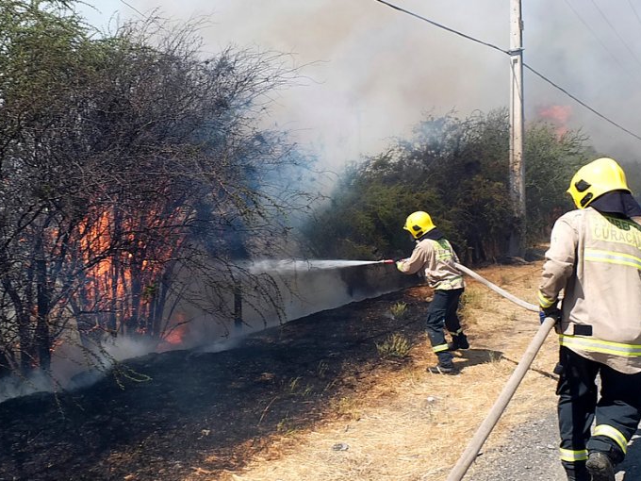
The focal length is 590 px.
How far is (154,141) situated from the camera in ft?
14.0

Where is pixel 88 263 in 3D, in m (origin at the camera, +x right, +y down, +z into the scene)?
(-1.67, 0.17, 4.18)

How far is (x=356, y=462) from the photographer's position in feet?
12.2

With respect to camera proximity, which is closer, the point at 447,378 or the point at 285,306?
the point at 447,378

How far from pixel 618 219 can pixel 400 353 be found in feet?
11.1

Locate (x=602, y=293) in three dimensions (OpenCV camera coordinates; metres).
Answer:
(1.40, 0.26, 2.94)

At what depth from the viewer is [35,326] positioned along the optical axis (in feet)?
13.0

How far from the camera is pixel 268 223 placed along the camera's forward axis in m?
5.49

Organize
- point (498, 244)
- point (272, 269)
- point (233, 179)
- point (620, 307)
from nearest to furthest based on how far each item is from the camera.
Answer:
point (620, 307)
point (233, 179)
point (272, 269)
point (498, 244)

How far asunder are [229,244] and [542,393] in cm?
297

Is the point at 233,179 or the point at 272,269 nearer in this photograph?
the point at 233,179

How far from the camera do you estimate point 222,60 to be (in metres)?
5.51

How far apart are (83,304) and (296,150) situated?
311cm

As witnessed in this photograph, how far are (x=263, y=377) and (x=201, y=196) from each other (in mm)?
1696

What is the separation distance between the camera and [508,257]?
1349 centimetres

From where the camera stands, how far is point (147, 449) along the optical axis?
3.71 metres

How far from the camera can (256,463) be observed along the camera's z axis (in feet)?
12.0

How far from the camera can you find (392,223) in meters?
9.89

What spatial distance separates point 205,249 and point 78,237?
4.24 ft

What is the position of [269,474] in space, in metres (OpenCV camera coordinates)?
(-0.31, 1.40, 3.49)

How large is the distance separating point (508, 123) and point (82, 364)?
472 inches

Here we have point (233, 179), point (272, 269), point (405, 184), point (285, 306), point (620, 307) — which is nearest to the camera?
point (620, 307)

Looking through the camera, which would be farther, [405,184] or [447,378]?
[405,184]
